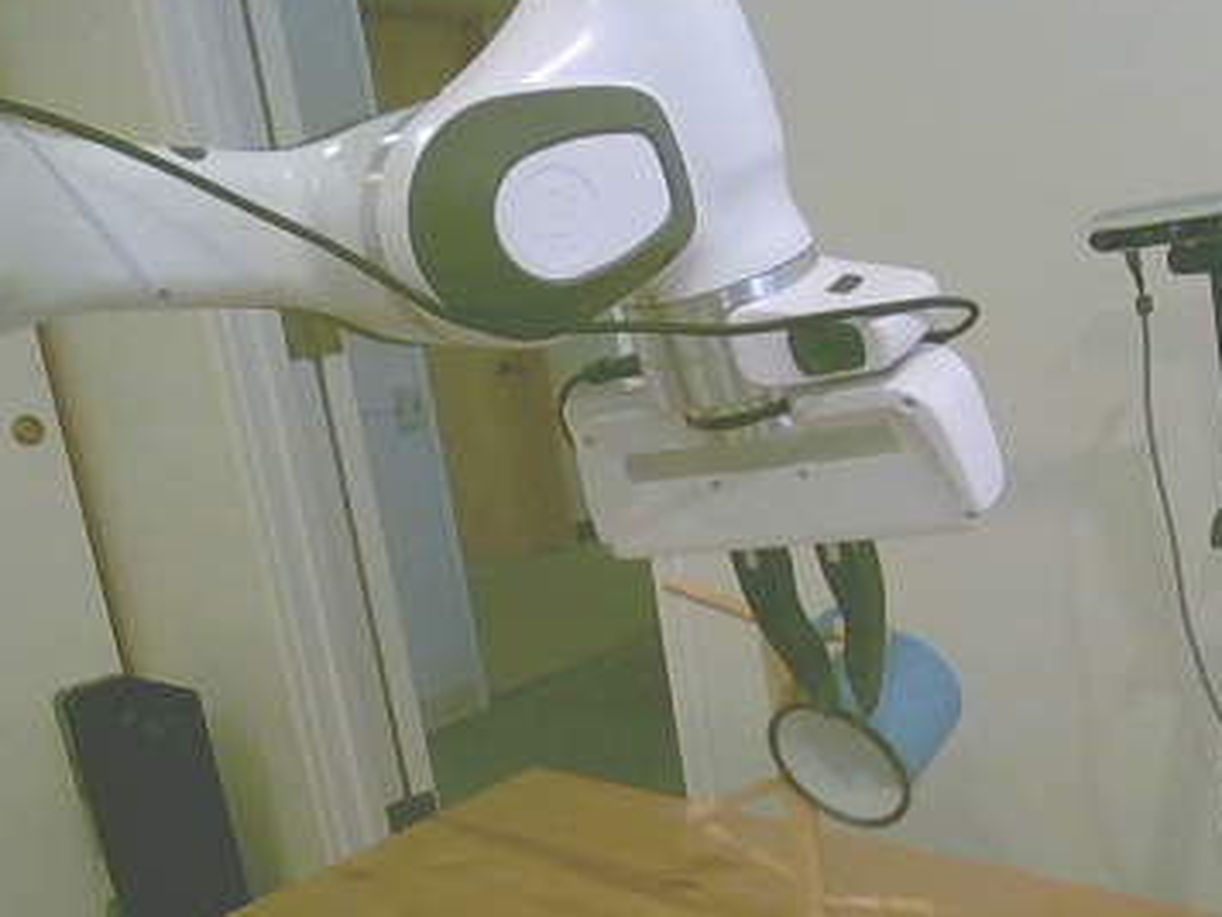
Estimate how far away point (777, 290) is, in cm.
54.6
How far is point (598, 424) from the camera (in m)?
0.626
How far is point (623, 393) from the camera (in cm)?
62.9
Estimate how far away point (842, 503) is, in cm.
58.9
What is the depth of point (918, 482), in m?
0.568
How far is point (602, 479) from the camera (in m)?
0.642
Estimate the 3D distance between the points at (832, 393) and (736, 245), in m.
0.070
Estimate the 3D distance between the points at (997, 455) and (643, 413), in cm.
16.0
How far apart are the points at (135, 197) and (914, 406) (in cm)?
30.9
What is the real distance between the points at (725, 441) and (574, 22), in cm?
18.5
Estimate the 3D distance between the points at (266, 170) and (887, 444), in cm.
27.6
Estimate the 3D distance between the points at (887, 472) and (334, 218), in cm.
24.6
